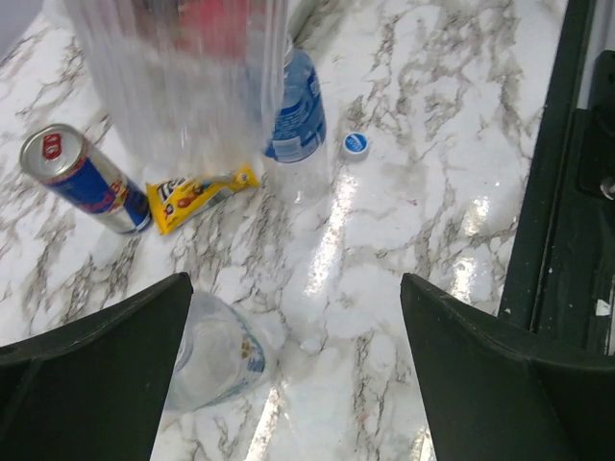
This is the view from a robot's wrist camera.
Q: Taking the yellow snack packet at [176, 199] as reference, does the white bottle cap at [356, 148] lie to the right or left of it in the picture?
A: right
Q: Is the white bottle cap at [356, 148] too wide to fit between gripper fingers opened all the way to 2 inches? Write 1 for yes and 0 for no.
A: 0
